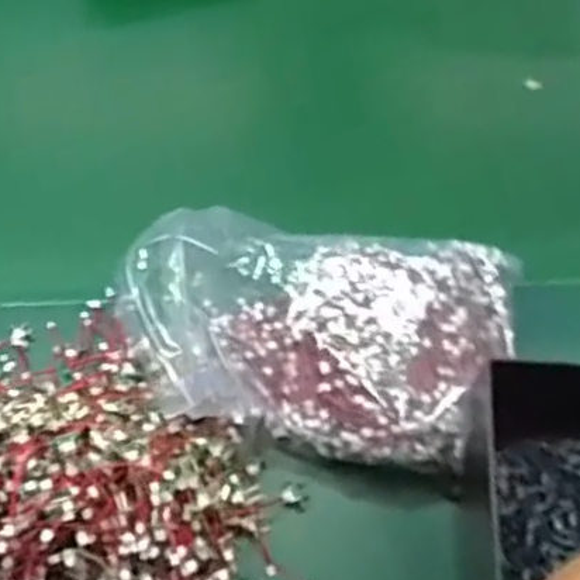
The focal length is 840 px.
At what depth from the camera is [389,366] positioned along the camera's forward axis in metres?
0.46

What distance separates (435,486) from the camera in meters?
0.48

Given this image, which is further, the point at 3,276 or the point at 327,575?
the point at 3,276

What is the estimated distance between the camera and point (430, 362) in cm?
46.5

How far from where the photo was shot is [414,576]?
47.2 cm

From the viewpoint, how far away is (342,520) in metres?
0.48

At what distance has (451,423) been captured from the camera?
45.6cm

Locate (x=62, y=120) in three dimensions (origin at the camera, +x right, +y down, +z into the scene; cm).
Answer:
(-26.3, -19.6, 94.6)

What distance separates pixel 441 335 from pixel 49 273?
679 millimetres

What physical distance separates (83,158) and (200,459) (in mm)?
586

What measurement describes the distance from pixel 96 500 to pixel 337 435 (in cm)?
13.0

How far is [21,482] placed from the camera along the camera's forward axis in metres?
0.41

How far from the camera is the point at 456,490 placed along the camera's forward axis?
0.48 meters

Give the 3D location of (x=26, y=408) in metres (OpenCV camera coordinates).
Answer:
(-0.133, 0.060, 0.424)

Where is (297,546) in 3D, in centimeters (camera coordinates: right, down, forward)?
(0.3, 13.6, 46.9)

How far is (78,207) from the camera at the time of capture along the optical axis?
0.99m

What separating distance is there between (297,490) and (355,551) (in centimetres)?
4.3

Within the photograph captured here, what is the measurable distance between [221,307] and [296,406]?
0.08m

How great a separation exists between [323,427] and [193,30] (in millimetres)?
533

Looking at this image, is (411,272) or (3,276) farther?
(3,276)
